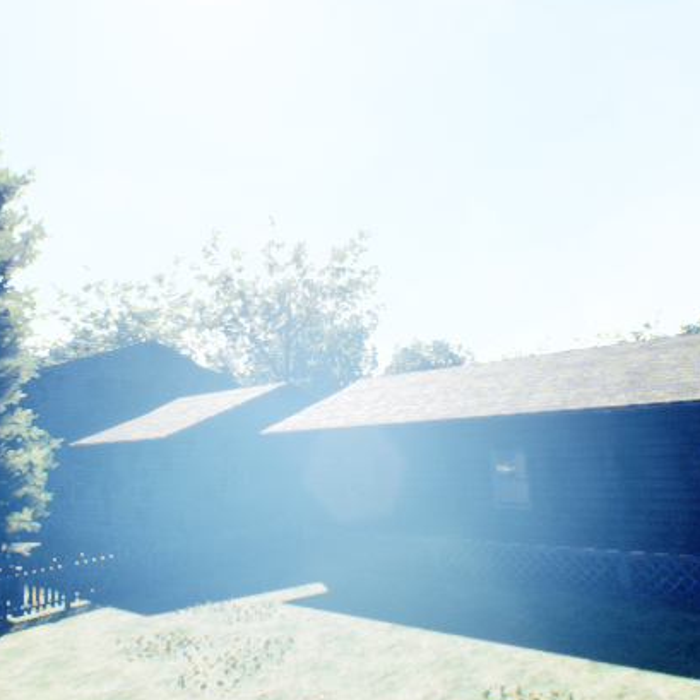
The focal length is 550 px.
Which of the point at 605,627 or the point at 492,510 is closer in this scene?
the point at 605,627

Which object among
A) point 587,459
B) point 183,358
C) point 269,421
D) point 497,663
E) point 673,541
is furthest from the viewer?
point 183,358

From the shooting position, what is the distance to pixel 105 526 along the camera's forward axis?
21976 mm

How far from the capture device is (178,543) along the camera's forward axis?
56.2ft

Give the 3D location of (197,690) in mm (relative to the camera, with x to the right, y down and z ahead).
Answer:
(-2547, 5681, 8856)

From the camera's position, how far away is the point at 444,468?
1627cm

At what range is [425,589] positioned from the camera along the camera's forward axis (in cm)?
1459

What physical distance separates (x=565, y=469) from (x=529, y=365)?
5264 mm

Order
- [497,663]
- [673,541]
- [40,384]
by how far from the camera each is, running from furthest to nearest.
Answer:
1. [40,384]
2. [673,541]
3. [497,663]

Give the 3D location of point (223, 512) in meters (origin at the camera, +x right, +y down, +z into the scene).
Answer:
(-4.87, 6.25, 20.52)

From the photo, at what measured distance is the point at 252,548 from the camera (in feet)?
64.4

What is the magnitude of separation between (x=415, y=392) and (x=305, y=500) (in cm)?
542

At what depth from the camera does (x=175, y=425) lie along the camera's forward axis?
1993 centimetres

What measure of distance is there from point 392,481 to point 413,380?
5.17m

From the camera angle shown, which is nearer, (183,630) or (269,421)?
(183,630)

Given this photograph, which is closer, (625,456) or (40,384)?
(625,456)

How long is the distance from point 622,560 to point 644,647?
343 cm

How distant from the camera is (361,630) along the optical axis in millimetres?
11525

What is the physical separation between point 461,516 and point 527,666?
6.39m

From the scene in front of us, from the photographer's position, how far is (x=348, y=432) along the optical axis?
1843cm

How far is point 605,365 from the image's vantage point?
16.4m

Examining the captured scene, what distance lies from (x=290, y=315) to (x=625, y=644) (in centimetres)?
4085

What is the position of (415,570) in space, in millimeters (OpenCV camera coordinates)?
(1926, 6713, 16517)
